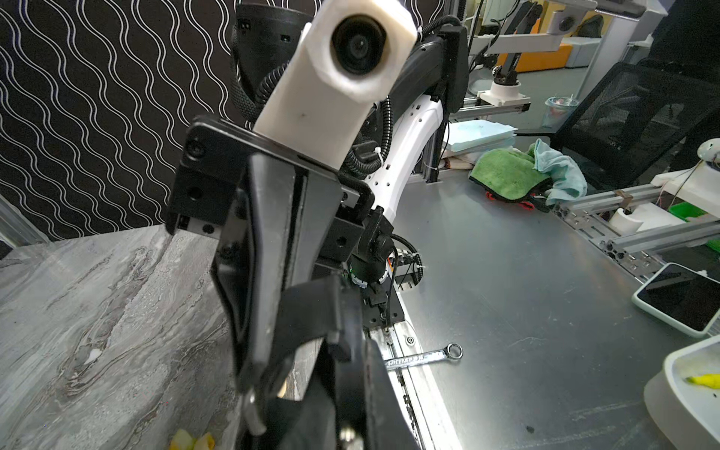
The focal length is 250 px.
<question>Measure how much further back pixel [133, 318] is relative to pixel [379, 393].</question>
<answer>36.5 cm.</answer>
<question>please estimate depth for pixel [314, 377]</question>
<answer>7.4 cm.</answer>
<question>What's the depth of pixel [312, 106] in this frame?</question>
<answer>11.9 cm.</answer>
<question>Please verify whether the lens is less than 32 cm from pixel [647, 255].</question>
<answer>No.</answer>
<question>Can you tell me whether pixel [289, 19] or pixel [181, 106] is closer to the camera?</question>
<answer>Pixel [289, 19].</answer>
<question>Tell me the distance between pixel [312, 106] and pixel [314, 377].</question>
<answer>10.3 cm.</answer>
